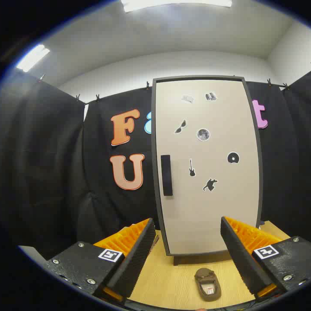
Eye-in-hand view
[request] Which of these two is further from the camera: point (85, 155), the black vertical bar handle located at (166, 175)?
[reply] point (85, 155)
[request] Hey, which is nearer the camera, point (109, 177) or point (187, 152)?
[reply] point (187, 152)
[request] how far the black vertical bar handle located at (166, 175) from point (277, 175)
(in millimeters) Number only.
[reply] 1008
